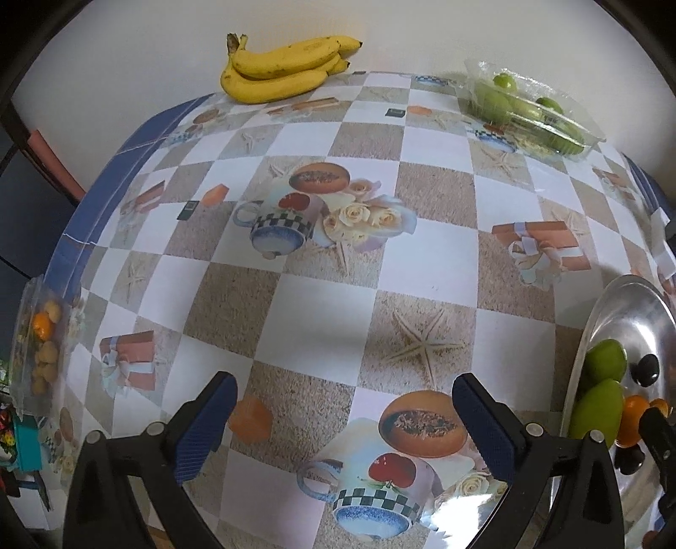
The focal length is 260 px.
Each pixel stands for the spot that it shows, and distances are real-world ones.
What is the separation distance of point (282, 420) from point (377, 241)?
13.2cm

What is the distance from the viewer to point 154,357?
163 mm

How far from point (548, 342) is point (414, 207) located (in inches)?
5.49

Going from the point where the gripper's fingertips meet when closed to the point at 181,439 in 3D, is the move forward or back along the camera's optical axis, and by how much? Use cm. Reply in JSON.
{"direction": "back", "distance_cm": 7.2}

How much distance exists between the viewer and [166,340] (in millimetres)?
167

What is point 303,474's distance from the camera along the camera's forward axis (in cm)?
12.4

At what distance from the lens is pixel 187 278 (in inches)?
7.32

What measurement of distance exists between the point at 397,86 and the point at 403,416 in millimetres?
388

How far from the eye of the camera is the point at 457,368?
0.14 metres

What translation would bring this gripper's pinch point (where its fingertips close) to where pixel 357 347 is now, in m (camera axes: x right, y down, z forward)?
(0.009, -0.005, 0.021)

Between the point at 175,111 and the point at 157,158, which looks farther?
the point at 175,111

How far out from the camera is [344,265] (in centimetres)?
17.2

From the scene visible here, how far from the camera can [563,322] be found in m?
0.14

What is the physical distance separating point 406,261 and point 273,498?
176 millimetres

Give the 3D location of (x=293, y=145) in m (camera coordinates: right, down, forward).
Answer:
(-0.050, -0.153, 0.228)

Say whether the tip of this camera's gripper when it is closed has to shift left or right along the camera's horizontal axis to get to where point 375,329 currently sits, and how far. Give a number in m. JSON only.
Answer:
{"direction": "right", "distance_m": 0.020}

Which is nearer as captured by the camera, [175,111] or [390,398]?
[390,398]

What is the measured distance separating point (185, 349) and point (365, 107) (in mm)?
310

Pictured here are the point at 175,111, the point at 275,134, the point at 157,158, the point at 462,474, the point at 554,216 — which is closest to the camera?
the point at 462,474

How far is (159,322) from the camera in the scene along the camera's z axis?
0.17 meters

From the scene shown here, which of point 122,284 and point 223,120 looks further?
point 223,120

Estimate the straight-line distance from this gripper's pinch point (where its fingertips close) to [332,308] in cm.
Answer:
4.3

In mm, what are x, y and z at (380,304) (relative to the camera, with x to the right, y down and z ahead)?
(23, 4, 159)

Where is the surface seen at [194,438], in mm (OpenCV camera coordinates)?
(-49, 47, 66)

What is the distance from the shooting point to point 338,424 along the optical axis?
135 mm

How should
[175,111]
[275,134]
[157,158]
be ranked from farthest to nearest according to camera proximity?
[175,111] > [157,158] > [275,134]

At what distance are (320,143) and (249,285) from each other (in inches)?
6.20
